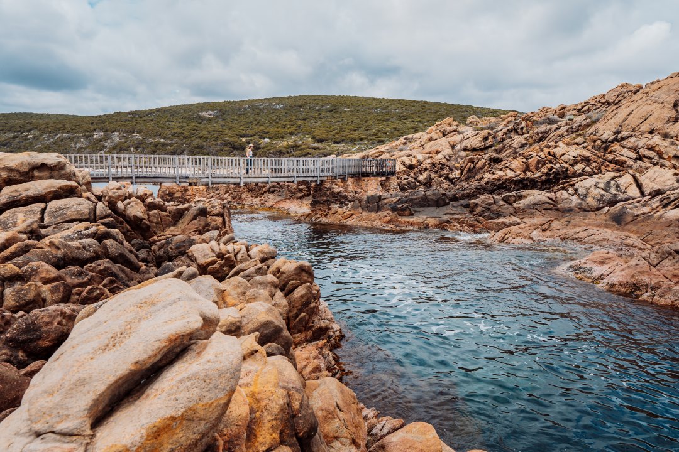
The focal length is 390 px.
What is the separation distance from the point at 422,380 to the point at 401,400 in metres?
1.36

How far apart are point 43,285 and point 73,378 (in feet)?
23.0

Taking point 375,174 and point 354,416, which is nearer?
point 354,416

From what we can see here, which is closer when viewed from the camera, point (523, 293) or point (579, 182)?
point (523, 293)

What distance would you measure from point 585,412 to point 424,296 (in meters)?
9.71

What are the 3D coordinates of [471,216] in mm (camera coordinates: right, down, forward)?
(13135, -972, 39219)

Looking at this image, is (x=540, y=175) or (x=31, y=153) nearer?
(x=31, y=153)

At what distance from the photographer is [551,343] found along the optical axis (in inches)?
534

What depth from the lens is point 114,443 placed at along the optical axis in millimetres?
4293

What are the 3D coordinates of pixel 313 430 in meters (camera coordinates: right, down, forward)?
(-0.43, 3.40, 6.53)

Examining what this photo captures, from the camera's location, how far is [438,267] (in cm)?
2470

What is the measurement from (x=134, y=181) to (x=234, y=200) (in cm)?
3582

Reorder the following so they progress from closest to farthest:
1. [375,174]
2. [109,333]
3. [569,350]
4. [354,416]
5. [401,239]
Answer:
[109,333] < [354,416] < [569,350] < [401,239] < [375,174]

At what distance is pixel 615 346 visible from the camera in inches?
519

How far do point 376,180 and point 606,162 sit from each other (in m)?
24.9

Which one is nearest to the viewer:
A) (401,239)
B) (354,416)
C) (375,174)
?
(354,416)

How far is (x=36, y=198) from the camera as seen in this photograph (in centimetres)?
1394

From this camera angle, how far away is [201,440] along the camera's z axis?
4.89 m

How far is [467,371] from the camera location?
465 inches

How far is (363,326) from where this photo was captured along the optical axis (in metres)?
15.6

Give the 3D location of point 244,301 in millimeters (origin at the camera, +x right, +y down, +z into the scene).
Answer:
(-2823, 2261, 11734)

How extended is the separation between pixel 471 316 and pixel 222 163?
28.0m

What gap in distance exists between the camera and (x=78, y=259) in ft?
39.4
